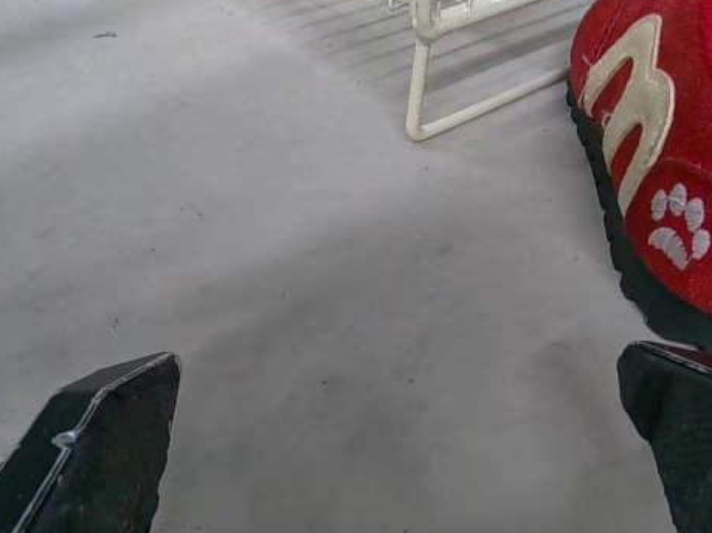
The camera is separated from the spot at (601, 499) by 0.108 meters.
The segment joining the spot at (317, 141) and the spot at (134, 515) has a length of 0.135 meters.
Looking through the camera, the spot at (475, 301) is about 0.144 meters away.
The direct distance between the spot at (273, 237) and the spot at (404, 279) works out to 0.036 meters.
